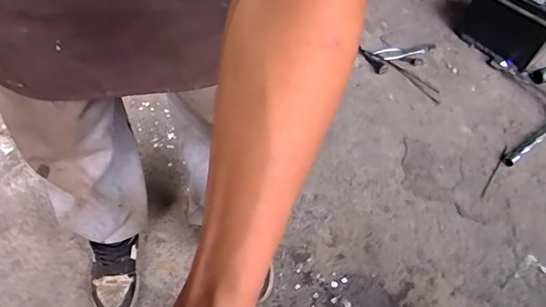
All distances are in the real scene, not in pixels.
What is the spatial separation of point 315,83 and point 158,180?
36.38 inches

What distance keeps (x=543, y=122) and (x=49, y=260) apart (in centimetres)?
136.9

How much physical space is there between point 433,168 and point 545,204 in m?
0.281

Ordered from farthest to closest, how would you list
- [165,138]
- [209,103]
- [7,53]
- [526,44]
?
1. [526,44]
2. [165,138]
3. [209,103]
4. [7,53]

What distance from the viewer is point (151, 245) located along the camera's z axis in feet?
3.263

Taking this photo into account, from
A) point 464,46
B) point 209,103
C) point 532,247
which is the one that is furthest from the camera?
point 464,46

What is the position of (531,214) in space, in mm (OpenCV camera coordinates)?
(653, 157, 1103)

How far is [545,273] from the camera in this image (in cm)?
96.9

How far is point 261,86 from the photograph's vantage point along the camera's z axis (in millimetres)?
220

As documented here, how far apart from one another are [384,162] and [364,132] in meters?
0.120

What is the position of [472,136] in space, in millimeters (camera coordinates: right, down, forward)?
(551, -43, 1212)

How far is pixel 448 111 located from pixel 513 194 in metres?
0.296

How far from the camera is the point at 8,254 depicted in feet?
3.221

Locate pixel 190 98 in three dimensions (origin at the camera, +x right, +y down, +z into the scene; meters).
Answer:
(-0.116, -0.076, 0.592)

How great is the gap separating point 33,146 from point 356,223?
0.728m

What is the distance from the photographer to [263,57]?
0.223m

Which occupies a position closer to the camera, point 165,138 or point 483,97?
point 165,138

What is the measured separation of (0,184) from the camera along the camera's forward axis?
1069mm

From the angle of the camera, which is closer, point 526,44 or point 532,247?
point 532,247

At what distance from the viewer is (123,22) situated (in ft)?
1.584

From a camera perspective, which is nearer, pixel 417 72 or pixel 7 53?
pixel 7 53

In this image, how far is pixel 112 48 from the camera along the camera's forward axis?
502 millimetres

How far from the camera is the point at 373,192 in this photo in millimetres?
1107
